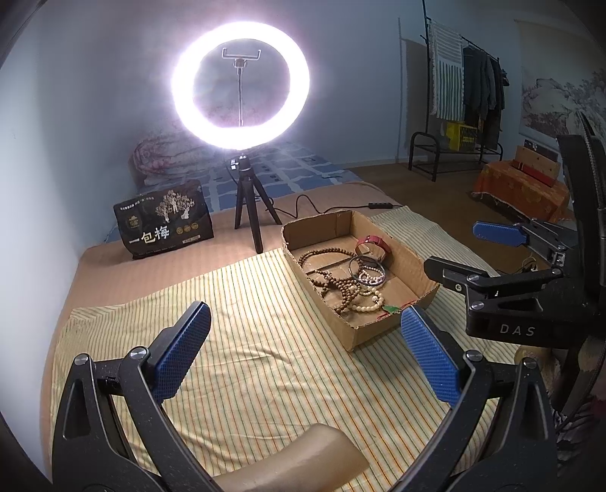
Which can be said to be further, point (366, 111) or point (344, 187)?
point (366, 111)

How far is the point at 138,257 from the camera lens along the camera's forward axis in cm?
47.9

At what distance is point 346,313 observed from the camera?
331 millimetres

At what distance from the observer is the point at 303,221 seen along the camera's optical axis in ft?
1.495

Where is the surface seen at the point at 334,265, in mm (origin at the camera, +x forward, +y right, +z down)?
(427, 56, 48)

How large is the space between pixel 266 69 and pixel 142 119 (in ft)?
4.312

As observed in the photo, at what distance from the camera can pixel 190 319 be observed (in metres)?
0.092

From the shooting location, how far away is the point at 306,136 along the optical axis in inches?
67.84

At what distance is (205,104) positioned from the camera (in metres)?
0.362

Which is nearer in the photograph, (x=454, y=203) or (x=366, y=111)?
(x=454, y=203)

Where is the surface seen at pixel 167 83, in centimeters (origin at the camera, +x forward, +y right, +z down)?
(103.5, -85.3, -97.8)

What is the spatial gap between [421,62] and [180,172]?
7.669 feet

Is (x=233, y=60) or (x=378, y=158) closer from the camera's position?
(x=233, y=60)

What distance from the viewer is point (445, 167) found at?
1.942 m

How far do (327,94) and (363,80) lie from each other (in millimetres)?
369

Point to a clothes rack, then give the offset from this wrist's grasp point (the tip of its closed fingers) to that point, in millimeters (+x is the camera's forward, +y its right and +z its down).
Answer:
(469, 98), offset (1332, 1550, -1339)

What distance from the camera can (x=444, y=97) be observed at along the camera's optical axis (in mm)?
1450

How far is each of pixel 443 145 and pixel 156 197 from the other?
211.8 cm
